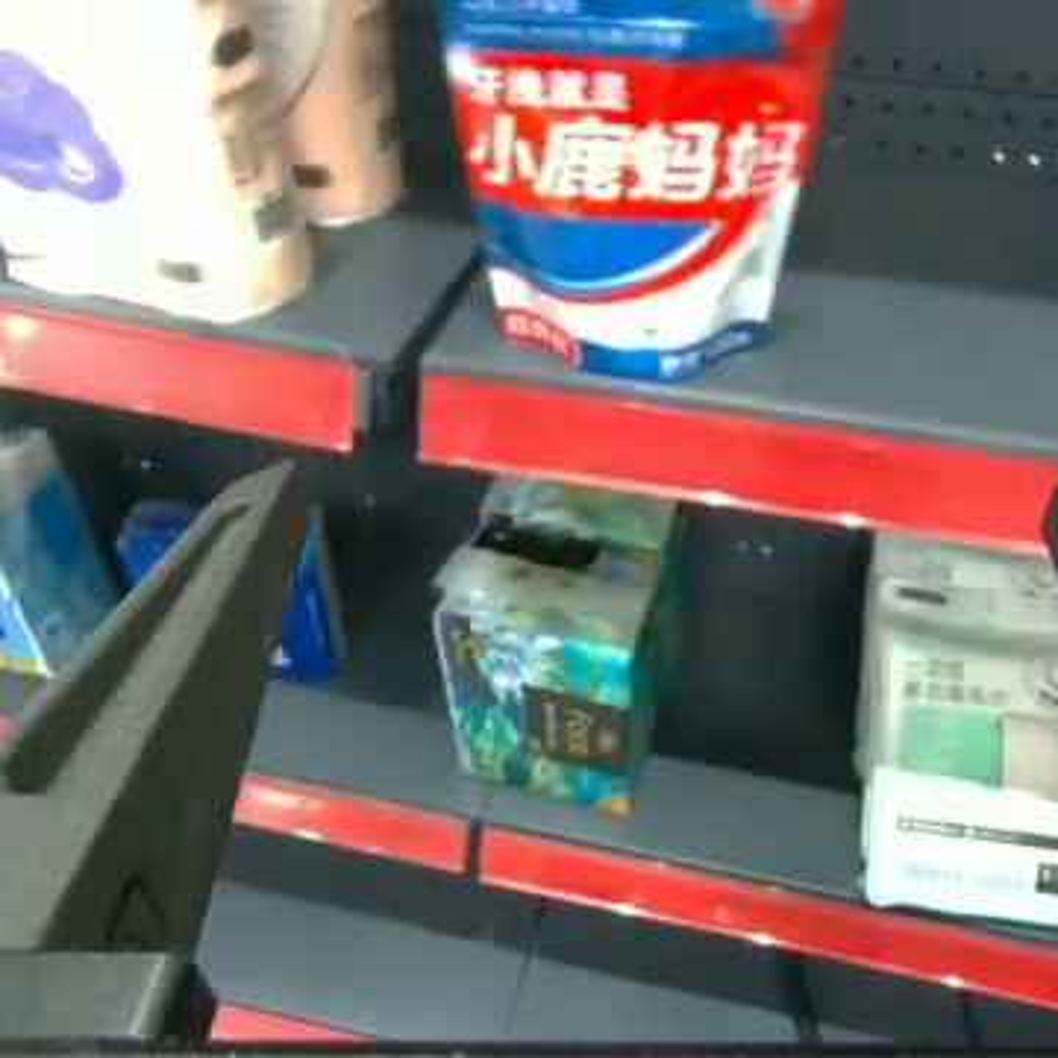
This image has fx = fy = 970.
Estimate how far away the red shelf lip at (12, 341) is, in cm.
49.1
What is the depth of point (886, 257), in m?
0.531
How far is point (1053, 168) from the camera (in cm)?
60.5
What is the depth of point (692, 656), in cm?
81.3
